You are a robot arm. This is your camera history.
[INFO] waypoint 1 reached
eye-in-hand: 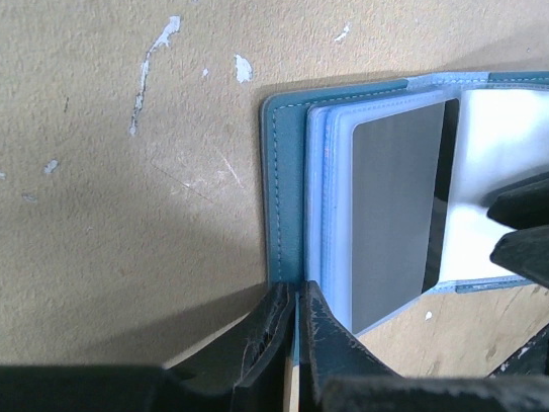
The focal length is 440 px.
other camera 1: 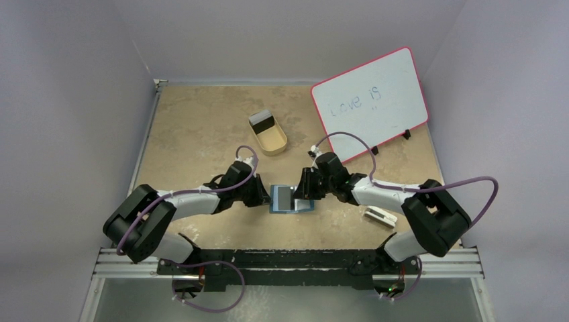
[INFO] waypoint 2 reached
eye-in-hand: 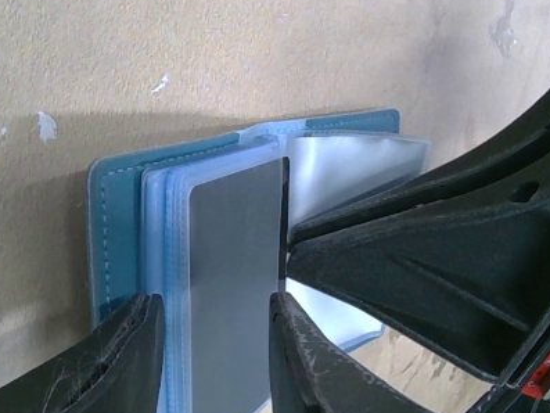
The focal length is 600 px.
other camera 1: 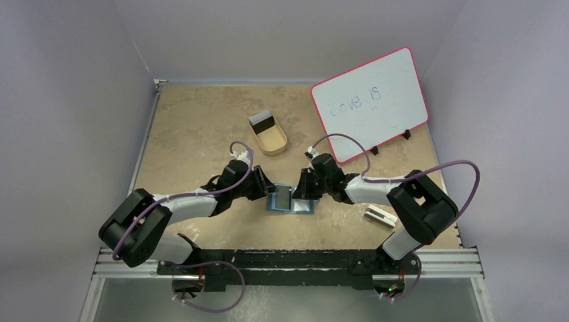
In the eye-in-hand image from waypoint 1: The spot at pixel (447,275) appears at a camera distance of 0.19 m.
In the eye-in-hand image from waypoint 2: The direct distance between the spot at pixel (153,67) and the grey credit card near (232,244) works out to 0.06 m.
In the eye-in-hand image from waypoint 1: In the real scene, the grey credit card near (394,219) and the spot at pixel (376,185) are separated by 0.02 m, point to point.
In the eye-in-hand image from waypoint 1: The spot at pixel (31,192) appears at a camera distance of 0.10 m.
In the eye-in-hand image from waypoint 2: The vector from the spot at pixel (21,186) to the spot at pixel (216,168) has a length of 0.05 m.
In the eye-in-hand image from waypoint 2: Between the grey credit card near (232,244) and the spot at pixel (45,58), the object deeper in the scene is the grey credit card near (232,244).
